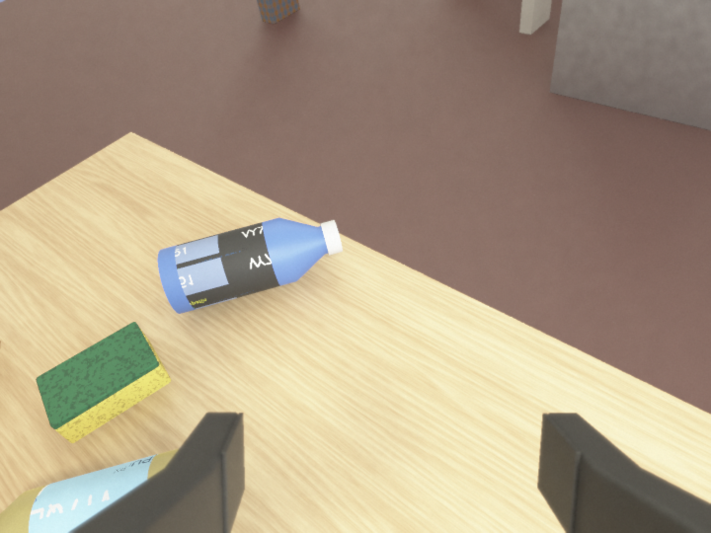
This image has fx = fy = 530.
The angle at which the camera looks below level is 46°.
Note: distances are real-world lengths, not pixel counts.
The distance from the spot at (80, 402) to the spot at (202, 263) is 13.9 cm.
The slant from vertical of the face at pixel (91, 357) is 90°.
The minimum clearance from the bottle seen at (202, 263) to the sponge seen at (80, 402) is 3.1 cm.
